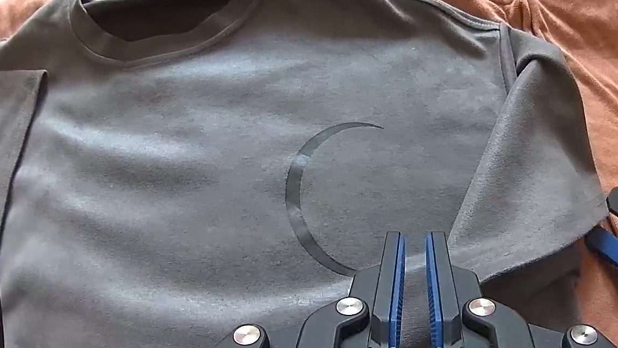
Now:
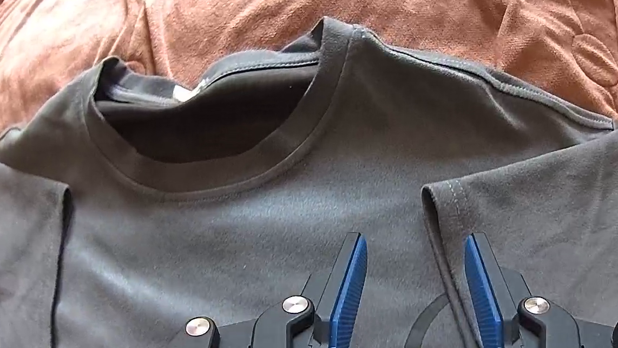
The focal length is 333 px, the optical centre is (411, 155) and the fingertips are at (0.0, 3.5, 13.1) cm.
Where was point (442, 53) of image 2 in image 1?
out of view
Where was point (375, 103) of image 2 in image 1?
out of view
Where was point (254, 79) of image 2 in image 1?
out of view
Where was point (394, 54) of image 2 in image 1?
out of view
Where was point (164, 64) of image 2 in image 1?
out of view
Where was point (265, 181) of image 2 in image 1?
[201, 49]
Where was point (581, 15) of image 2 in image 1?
out of view
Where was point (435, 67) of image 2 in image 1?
out of view
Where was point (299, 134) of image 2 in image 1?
[231, 16]
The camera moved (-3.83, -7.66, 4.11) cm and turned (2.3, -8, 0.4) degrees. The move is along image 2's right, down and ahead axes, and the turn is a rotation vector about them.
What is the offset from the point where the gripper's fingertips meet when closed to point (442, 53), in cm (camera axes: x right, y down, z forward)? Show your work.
In image 1: out of view, so can't triangulate
Estimated depth ≈ 20.1 cm
Right of the camera = (x - centre x) · depth / focal length = (442 - 411) · 20.1 / 333 = 1.9 cm
Down from the camera = (y - centre y) · depth / focal length = (53 - 155) · 20.1 / 333 = -6.2 cm
Offset = (right, down, depth) - fingertips = (1.9, -6.2, 20.1) - (0.0, 3.5, 13.1) = (1.9, -9.7, 7.0) cm
Between the fingers? no
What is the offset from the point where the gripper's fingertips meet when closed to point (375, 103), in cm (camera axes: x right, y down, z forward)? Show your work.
In image 1: out of view, so can't triangulate
Estimated depth ≈ 18.4 cm
Right of the camera = (x - centre x) · depth / focal length = (375 - 411) · 18.4 / 333 = -2.0 cm
Down from the camera = (y - centre y) · depth / focal length = (103 - 155) · 18.4 / 333 = -2.9 cm
Offset = (right, down, depth) - fingertips = (-2.0, -2.9, 18.4) - (0.0, 3.5, 13.1) = (-2.0, -6.4, 5.3) cm
Between the fingers? no
